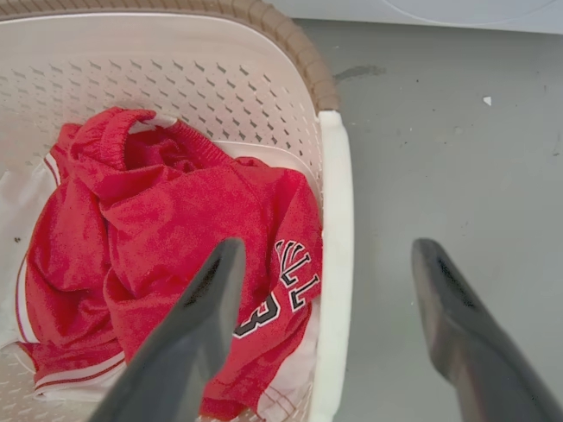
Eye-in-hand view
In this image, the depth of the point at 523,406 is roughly 6.4 cm.
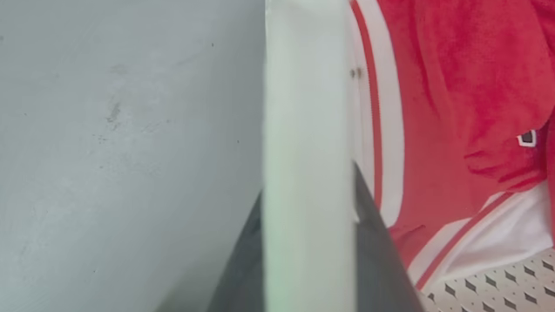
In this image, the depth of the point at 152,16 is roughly 21.3 cm.
